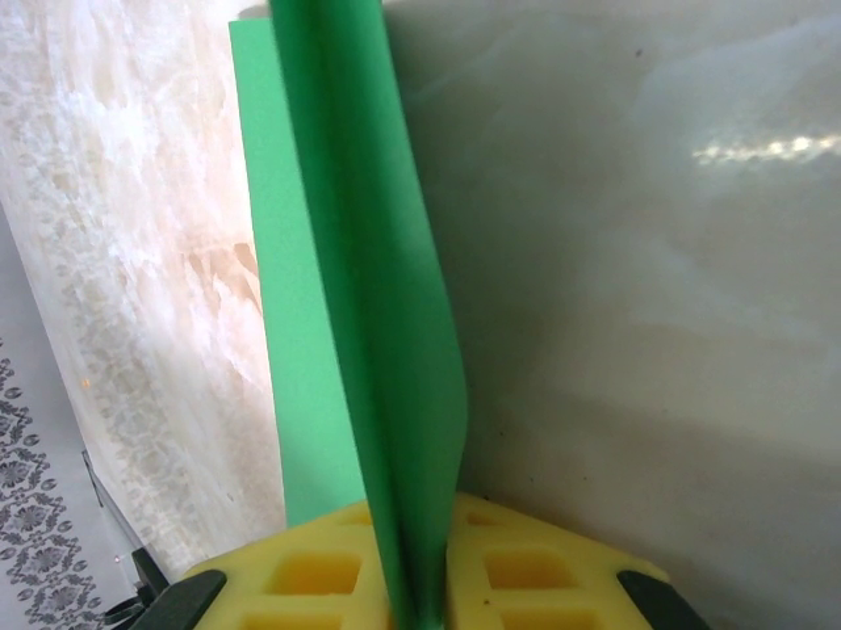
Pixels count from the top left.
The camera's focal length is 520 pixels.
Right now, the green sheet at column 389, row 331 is 0.047 meters from the gripper tips.
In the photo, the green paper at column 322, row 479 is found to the left of the gripper.
